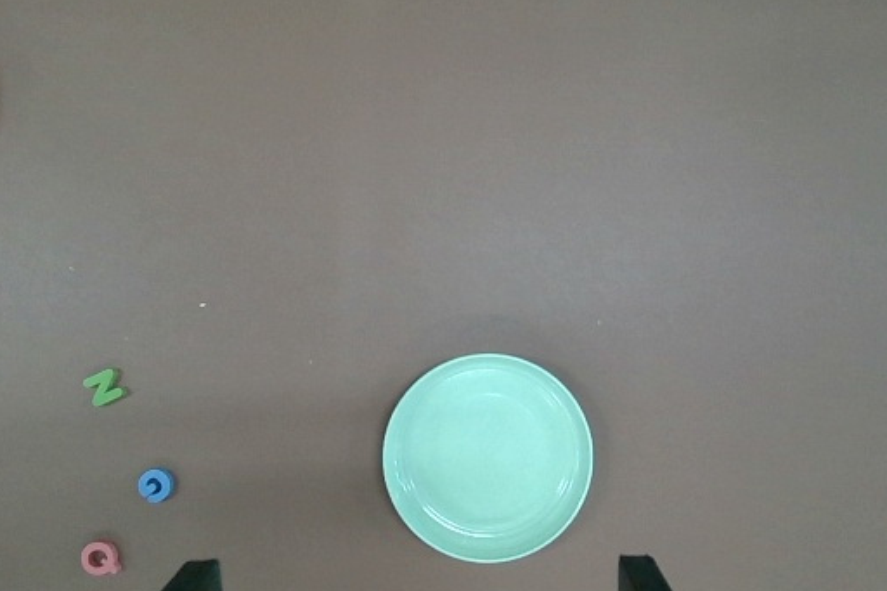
| the mint plate located at (489, 458) measured width | 19.9 cm |
| lens-to-mint plate located at (489, 458) distance | 64.9 cm |
